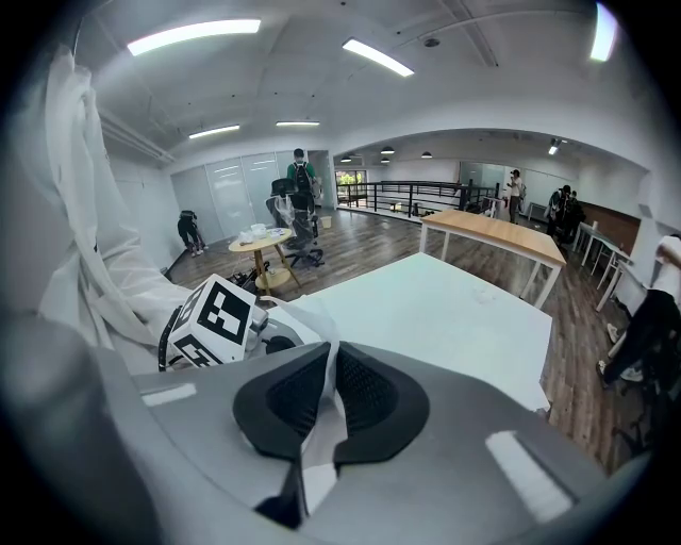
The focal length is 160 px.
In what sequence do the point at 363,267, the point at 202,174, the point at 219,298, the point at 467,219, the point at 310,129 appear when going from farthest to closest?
1. the point at 310,129
2. the point at 202,174
3. the point at 363,267
4. the point at 467,219
5. the point at 219,298

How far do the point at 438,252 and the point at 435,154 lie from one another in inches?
149.10

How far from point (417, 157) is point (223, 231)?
20.253 ft

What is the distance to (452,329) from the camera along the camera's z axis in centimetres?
33.3

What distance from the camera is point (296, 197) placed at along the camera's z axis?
5.292ft

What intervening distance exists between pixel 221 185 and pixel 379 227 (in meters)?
4.174

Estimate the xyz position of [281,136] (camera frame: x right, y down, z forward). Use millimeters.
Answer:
(-1670, -3639, 3644)

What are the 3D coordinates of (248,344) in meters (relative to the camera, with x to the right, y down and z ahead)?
(-0.113, 0.096, 0.169)

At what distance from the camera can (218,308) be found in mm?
145

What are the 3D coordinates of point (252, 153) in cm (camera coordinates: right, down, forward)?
(-237.1, -302.0, 347.9)

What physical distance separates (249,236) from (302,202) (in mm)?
728

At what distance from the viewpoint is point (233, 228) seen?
12.820 feet

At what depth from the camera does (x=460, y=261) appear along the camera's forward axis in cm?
185.6

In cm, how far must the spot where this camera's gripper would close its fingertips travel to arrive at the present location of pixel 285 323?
36.1

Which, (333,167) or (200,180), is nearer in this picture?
(200,180)

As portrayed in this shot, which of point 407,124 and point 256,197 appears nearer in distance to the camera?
point 407,124

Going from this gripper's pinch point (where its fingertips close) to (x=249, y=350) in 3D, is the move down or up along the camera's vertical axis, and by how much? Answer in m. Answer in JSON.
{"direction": "down", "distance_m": 0.052}

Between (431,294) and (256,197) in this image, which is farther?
(256,197)

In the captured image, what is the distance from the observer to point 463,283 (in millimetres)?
479

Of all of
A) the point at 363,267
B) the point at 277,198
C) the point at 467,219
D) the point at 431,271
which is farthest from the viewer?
the point at 363,267

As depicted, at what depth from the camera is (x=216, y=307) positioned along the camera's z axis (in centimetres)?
14.4

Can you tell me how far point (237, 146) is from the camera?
10.464 feet

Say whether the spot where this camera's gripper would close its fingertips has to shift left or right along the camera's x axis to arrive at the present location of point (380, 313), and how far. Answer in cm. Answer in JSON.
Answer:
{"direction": "right", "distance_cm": 11.6}

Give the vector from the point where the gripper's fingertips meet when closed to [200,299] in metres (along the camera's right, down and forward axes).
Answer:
(-0.138, -0.018, 0.026)

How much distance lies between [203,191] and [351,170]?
14.171ft

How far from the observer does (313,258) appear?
2149 mm

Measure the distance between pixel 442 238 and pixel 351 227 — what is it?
188.3 cm
